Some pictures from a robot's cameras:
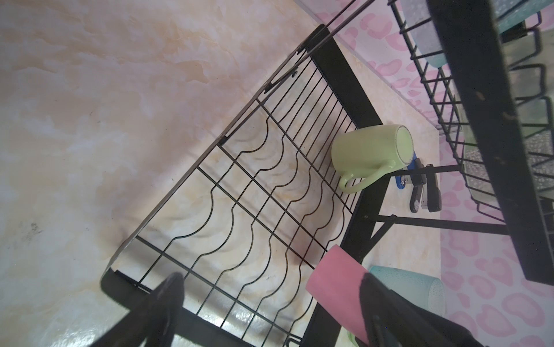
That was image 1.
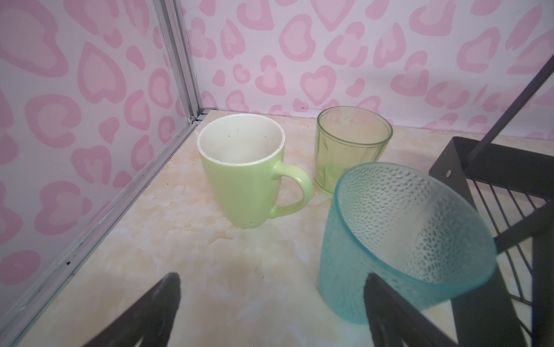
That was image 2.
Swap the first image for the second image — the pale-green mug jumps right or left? left
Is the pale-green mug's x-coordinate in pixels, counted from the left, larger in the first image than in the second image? yes
